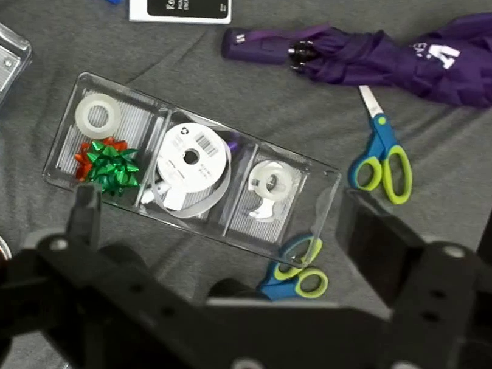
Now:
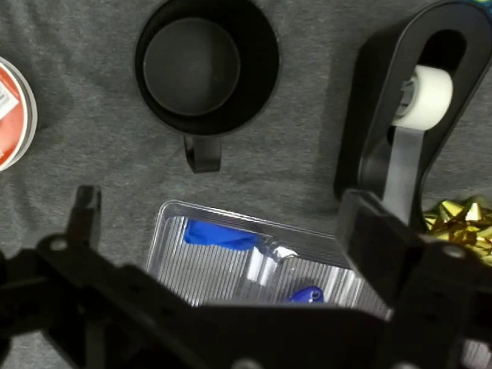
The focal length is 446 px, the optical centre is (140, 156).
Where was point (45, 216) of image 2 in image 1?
out of view
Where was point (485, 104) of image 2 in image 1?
hidden
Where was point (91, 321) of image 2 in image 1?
on the gripper
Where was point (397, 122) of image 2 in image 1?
hidden
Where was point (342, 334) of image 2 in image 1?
on the gripper
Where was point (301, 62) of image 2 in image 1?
[178, 283]
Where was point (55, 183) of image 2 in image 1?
hidden
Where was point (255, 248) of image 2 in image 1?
out of view
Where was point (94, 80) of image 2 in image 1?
hidden
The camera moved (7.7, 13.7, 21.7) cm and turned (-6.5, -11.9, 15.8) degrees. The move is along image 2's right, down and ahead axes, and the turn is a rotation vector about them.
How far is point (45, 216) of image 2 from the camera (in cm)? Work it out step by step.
Match in image 1: out of view, so can't triangulate
Depth by eye ≈ 36.8 cm
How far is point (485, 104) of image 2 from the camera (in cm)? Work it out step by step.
Match in image 1: hidden, so can't triangulate
Depth by eye ≈ 34.9 cm
